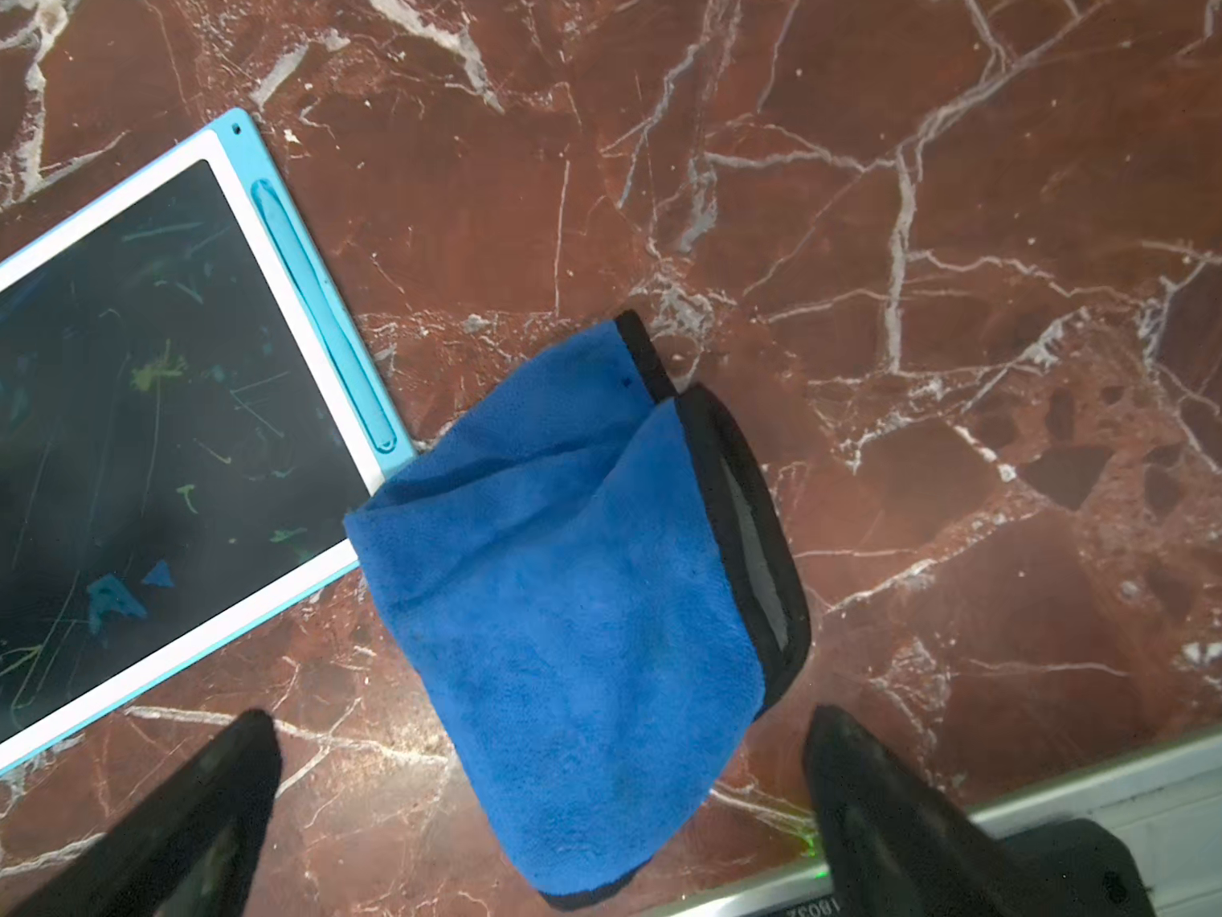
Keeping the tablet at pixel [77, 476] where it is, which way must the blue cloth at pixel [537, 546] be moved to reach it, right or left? left
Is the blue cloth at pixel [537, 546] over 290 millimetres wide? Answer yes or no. no
